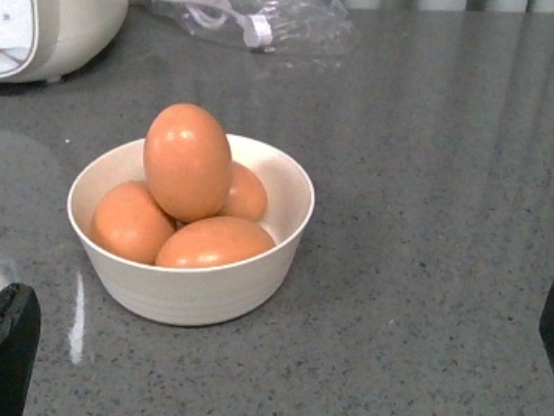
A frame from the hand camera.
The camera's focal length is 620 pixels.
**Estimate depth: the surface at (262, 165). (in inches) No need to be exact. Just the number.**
13

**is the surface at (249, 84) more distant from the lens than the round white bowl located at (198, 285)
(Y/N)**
Y

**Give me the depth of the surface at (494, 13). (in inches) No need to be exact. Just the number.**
28

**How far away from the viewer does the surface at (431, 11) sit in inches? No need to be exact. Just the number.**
28

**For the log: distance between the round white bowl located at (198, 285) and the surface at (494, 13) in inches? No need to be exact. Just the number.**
23

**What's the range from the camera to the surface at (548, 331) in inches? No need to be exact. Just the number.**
4

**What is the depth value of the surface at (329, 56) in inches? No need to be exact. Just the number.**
23

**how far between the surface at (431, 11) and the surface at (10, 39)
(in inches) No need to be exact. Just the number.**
19

